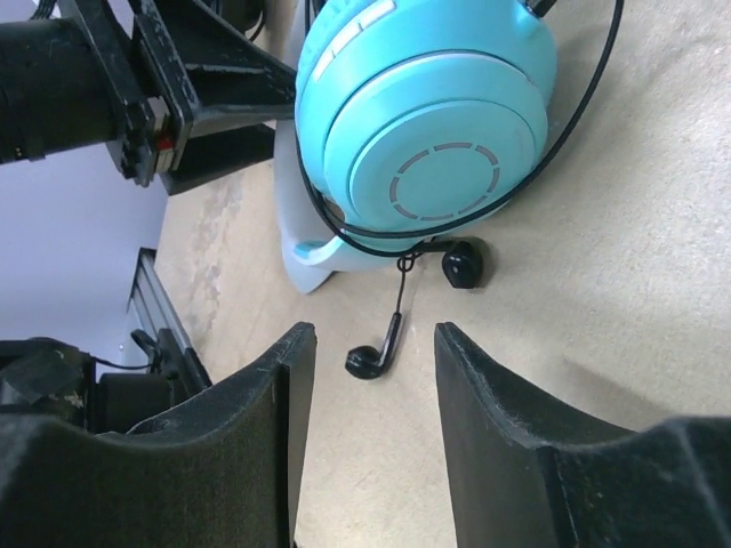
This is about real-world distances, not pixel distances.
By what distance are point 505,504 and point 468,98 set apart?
0.099 meters

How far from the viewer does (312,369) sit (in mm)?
142

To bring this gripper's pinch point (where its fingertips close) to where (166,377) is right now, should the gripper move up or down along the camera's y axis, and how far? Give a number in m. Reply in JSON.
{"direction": "down", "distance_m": 0.074}

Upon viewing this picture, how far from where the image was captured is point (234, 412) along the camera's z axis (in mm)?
81

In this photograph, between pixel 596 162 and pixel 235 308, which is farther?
pixel 235 308

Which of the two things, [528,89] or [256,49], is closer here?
[528,89]

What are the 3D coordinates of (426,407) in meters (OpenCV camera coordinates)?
(0.025, 0.054, 0.201)

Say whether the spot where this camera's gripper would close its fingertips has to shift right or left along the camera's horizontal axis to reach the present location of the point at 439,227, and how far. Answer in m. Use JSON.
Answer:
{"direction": "right", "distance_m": 0.022}

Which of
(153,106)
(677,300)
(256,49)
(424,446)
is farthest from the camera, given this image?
(256,49)

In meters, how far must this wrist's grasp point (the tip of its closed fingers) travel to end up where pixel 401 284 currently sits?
0.072

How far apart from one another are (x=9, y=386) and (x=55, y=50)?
9.74 inches

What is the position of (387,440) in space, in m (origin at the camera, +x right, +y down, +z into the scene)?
(0.010, 0.074, 0.218)

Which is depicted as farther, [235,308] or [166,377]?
[166,377]

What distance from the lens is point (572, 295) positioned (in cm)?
15.4

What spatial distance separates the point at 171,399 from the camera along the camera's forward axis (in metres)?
0.421

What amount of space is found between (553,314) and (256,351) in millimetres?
235

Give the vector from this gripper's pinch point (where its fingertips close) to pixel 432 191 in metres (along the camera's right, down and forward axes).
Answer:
(0.018, -0.043, 0.001)

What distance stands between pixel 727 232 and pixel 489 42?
77mm

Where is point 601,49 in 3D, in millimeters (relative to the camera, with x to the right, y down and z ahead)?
(75, -72, 156)

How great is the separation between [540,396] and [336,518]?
0.620 ft

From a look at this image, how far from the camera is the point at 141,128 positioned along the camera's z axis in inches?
8.85

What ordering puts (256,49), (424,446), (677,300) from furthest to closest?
1. (256,49)
2. (424,446)
3. (677,300)

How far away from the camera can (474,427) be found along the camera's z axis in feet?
0.290

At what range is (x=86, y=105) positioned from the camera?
22.5 centimetres

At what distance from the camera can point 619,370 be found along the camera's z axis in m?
0.139

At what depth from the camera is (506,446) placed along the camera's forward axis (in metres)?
0.067
